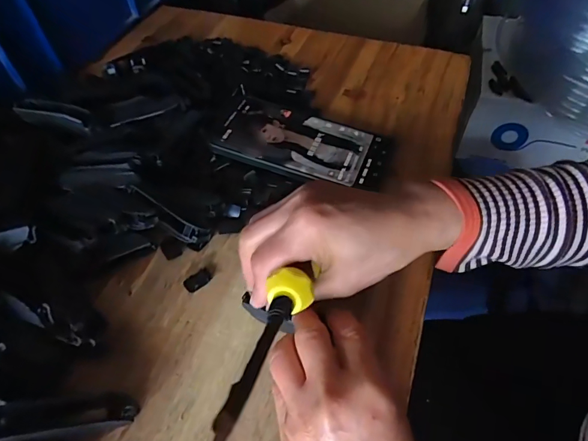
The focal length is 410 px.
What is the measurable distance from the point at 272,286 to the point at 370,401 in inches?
3.01

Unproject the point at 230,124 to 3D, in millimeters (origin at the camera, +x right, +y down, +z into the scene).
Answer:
(-59, -90, 387)

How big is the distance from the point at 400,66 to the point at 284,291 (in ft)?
1.181

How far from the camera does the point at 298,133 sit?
0.383 metres

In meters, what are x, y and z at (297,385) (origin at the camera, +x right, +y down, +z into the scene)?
(0.002, 0.085, 0.209)

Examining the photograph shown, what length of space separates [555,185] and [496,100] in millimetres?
646

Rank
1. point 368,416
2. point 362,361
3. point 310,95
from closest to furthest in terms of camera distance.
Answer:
1. point 368,416
2. point 362,361
3. point 310,95

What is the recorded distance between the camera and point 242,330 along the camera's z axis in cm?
28.9

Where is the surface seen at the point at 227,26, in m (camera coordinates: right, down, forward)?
(-0.087, -0.256, 0.543)

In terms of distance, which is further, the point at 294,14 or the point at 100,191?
the point at 294,14

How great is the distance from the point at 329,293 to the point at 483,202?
11.6 cm

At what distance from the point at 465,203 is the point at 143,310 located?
23.7 cm

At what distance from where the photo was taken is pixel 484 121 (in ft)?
2.820

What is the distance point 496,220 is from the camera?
259 millimetres

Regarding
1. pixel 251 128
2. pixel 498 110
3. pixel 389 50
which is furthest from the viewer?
pixel 498 110

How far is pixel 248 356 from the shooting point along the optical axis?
10.91 inches

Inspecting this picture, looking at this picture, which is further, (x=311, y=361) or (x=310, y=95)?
(x=310, y=95)

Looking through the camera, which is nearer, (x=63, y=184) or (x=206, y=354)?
(x=206, y=354)

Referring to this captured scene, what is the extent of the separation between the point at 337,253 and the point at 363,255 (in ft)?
0.051

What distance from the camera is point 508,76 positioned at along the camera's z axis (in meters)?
0.824

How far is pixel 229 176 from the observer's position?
0.370m

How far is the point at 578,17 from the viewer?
699mm

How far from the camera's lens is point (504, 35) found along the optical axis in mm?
939
